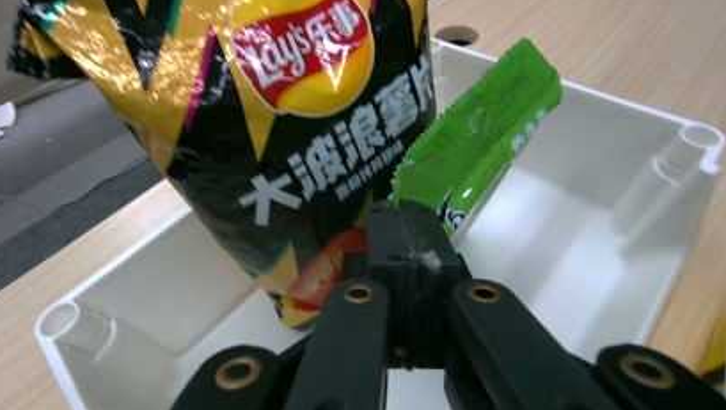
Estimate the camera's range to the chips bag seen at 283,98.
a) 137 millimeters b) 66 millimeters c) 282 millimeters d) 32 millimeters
a
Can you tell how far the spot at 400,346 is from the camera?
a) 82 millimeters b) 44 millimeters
a
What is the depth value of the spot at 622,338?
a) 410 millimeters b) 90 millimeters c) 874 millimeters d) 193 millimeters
d
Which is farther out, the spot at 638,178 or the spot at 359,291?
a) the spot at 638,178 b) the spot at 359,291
a
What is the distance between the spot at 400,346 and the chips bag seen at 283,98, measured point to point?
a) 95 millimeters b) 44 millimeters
a
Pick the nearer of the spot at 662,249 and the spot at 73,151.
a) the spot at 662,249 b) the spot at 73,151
a
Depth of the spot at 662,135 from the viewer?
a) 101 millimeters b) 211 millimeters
b
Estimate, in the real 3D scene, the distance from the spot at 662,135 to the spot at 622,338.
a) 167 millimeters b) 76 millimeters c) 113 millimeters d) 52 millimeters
c
